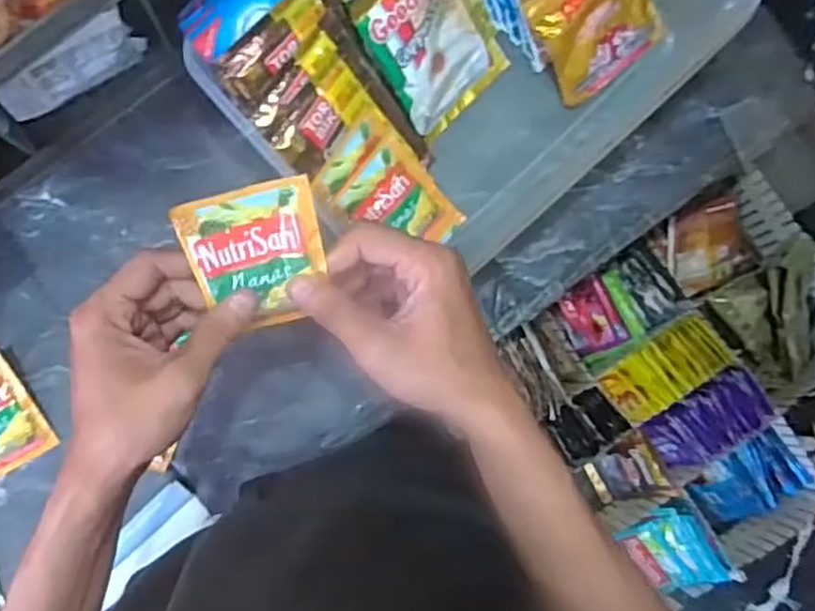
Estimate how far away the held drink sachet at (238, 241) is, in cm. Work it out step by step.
Edge pixels: (192, 273), (323, 240)
Real span: about 7.5 cm
Span in the image = sqrt((323 - 192)^2 + (273 - 240)^2) = 135 px
Focal length: about 710 px
Depth = focal length * real span / span in the image = 710 * 7.5 / 135 = 39.4 cm
